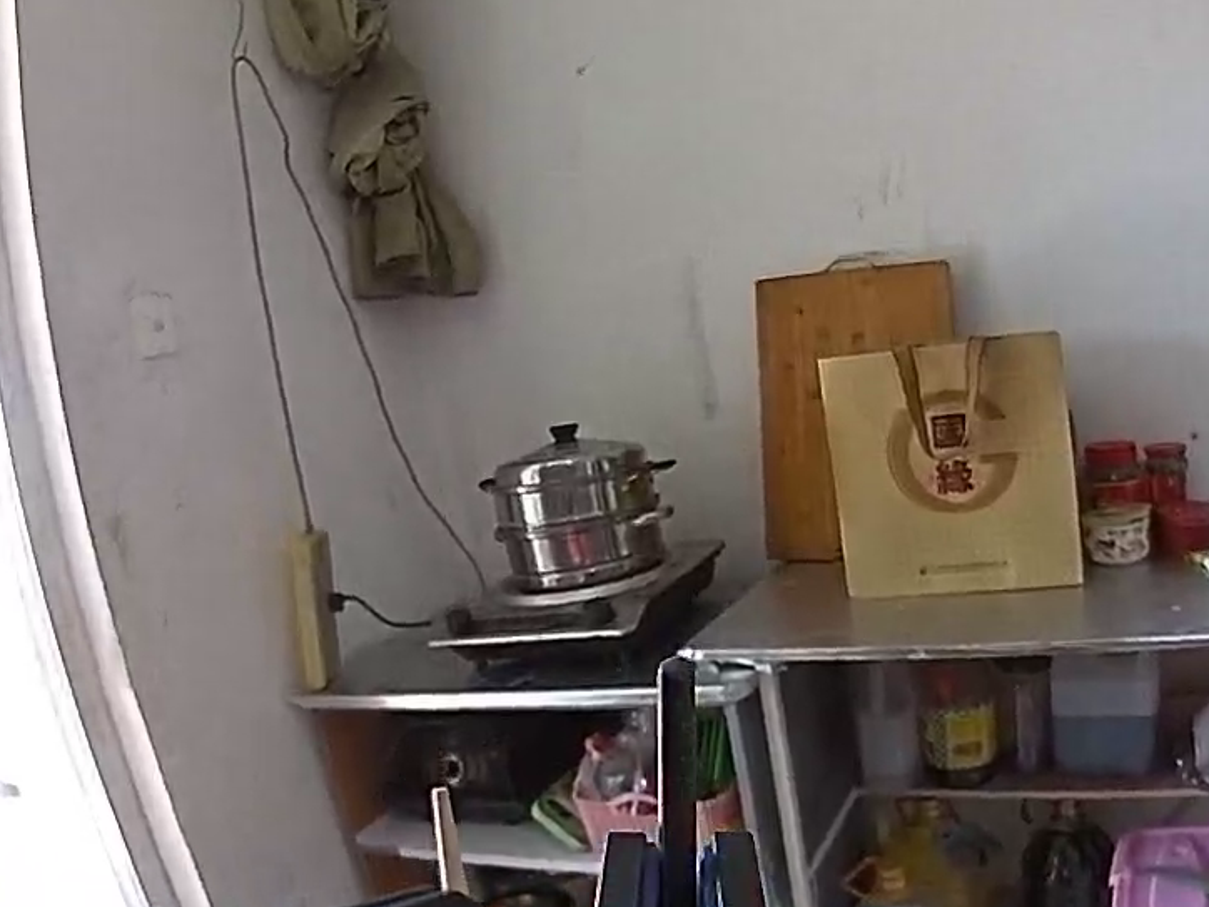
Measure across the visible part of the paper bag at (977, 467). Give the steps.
Physical span ~ 30.5 cm
Opposite edges: (835, 484), (1072, 456)
Apparent span = sqrt((1072 - 835)**2 + (484 - 456)**2) = 239 px
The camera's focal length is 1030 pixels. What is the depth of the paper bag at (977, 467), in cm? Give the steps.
Depth = focal length * physical span / apparent span = 1030 * 30.5 / 239 = 131.4 cm
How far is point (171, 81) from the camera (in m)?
1.27
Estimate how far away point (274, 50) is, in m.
1.43
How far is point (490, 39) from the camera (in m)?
1.59
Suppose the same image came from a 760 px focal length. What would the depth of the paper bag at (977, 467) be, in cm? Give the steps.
Depth = focal length * physical span / apparent span = 760 * 30.5 / 239 = 97.0 cm
